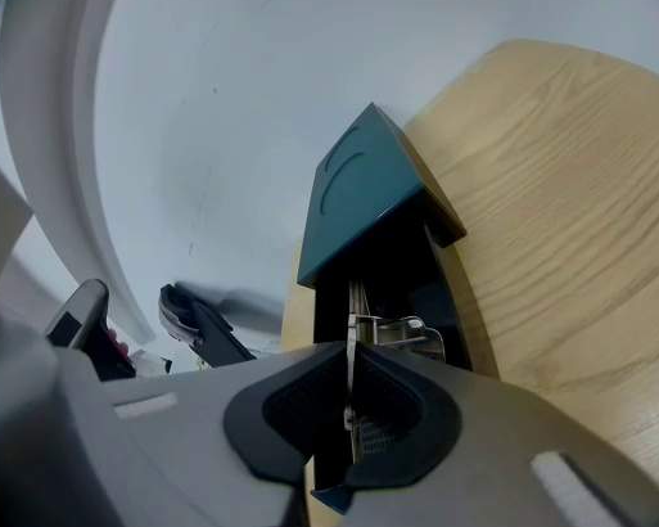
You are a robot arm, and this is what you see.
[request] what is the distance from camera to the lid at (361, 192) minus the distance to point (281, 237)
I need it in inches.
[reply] Just about -13.2 inches.
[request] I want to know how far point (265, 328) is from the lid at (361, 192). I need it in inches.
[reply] Close to 44.4 inches.
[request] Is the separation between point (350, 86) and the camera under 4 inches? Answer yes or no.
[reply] No
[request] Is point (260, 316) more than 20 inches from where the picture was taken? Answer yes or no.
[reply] Yes
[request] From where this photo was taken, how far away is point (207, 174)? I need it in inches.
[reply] The depth is 14.2 inches.
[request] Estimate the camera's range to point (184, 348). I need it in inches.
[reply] Depth: 58.6 inches.
